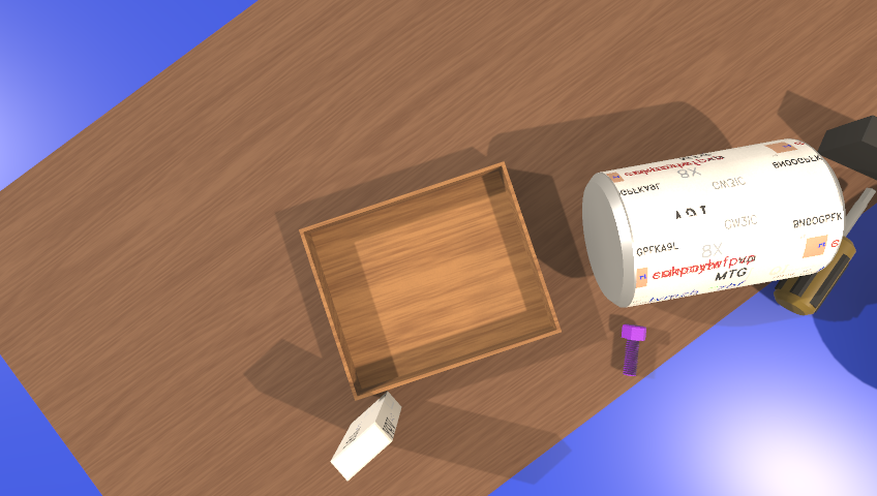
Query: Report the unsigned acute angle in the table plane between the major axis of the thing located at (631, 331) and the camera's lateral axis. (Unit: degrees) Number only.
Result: 84
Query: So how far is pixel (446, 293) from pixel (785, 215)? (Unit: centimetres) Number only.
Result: 18.1
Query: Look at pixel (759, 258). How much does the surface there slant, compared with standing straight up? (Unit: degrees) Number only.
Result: 54
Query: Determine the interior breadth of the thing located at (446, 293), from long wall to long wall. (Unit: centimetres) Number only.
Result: 9.9
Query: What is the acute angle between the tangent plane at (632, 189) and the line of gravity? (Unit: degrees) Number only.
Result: 51
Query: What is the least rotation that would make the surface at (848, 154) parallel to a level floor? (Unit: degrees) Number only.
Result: 90
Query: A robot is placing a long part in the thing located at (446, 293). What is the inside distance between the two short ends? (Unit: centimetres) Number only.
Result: 12.0
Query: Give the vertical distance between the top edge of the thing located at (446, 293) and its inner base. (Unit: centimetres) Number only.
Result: 1.8
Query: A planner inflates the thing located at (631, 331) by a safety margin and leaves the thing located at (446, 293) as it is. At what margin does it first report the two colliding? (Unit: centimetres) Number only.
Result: 3.9
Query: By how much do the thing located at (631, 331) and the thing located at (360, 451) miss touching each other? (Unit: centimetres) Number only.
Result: 13.4
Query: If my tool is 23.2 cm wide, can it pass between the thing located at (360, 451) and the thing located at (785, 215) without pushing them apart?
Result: No
